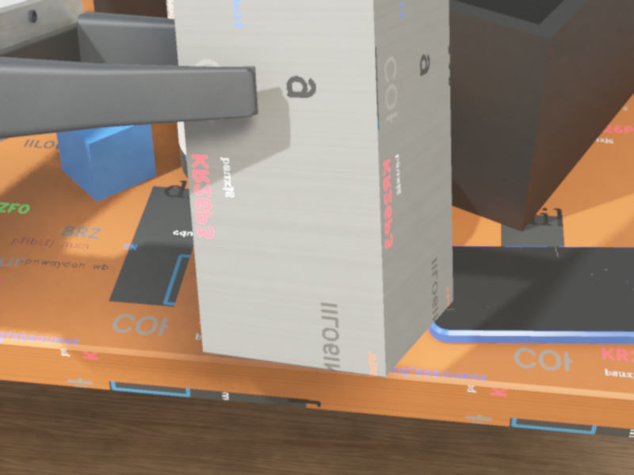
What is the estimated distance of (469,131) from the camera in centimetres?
62.3

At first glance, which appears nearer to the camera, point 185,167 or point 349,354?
point 349,354

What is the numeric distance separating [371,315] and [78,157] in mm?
320

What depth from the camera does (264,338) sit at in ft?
1.321

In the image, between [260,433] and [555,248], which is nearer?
[555,248]

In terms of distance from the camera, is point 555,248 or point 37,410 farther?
point 37,410

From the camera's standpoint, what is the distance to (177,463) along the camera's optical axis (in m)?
1.335

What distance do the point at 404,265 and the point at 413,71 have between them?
6.5 centimetres

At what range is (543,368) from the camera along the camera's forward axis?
0.560 m

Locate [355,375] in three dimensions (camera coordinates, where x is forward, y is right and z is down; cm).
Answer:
(56.0, 1.8, 6.6)

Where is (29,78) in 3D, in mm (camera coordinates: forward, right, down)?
(364, -89, -49)

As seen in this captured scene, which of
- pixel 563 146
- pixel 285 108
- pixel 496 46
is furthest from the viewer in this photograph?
pixel 563 146

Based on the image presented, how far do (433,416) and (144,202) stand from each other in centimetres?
20.9

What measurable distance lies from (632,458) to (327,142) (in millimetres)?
1073

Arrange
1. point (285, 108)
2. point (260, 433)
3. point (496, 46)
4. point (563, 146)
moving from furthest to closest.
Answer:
point (260, 433)
point (563, 146)
point (496, 46)
point (285, 108)

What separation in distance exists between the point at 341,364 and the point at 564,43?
0.877ft

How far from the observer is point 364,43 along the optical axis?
355 millimetres

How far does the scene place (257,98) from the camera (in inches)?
14.79

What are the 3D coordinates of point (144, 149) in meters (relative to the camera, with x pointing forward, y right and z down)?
(0.665, -0.098, -0.050)

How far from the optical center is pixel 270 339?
1.318ft

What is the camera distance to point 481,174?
0.635 metres

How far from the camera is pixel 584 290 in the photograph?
59.1 centimetres

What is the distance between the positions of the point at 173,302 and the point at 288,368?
75 millimetres
